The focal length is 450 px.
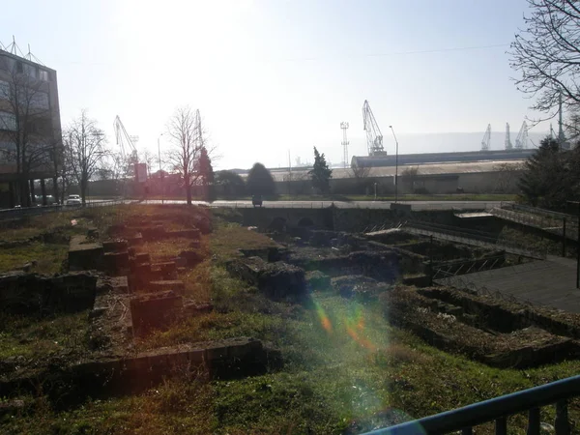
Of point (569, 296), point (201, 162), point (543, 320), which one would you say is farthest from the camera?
point (201, 162)

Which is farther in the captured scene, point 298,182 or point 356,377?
point 298,182

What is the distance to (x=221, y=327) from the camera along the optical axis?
7.54 meters

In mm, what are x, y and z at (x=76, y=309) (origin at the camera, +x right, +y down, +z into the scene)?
(-4478, 1940, 9445)

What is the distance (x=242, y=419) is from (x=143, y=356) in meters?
1.67

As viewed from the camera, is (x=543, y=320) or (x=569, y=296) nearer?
(x=543, y=320)

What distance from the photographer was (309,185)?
66250mm

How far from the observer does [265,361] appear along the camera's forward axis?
6.22 metres

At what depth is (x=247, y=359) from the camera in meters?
6.11

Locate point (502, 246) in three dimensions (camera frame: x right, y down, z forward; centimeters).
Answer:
(1135, 153, 2405)

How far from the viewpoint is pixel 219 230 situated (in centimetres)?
2623

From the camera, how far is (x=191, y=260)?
51.2ft

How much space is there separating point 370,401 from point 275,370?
150 centimetres

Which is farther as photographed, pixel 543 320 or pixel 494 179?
pixel 494 179

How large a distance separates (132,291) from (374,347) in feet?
19.6

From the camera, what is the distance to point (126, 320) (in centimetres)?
715

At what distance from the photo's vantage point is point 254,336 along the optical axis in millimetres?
7215

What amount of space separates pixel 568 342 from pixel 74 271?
36.1ft

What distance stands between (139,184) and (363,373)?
6346 cm

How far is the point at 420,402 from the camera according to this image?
5.08 meters

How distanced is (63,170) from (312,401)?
123 feet

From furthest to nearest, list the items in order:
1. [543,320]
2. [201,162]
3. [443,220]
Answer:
1. [201,162]
2. [443,220]
3. [543,320]

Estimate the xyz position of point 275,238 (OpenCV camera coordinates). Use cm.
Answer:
(-97, 144, 3112)
